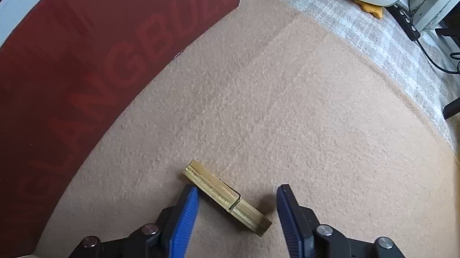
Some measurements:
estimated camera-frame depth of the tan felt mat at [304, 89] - 148 mm
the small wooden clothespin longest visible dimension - 59 mm
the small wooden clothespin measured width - 12 mm
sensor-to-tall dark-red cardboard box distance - 88 mm
